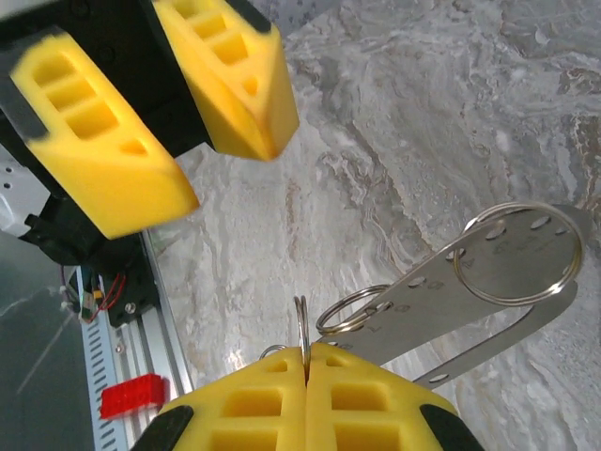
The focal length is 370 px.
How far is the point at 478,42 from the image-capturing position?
516mm

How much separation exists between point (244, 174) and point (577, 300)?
41.7 cm

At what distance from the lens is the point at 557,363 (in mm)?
307

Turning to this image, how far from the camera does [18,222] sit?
1.235 feet

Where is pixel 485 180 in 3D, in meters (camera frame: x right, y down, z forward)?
(0.207, -0.051, 0.409)

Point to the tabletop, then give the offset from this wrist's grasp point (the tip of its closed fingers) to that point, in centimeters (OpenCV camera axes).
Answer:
(394,141), offset (12.0, -14.6, 38.4)

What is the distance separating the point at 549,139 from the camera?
409 mm

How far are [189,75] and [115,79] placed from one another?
3.3 cm

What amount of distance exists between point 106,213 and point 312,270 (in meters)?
0.338

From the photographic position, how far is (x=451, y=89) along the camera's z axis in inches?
19.30

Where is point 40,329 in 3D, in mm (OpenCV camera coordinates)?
(-374, 148, 520)

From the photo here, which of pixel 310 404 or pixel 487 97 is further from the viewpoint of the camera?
pixel 487 97

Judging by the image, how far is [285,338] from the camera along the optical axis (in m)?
0.396

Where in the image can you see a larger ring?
(516, 252)

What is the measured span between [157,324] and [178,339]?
0.042 meters

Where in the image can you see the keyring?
(301,325)

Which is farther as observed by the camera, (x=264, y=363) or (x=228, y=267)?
(x=228, y=267)

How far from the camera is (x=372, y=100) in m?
0.527

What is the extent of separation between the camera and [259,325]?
1.353 feet

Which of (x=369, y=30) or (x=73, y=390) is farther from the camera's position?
(x=369, y=30)
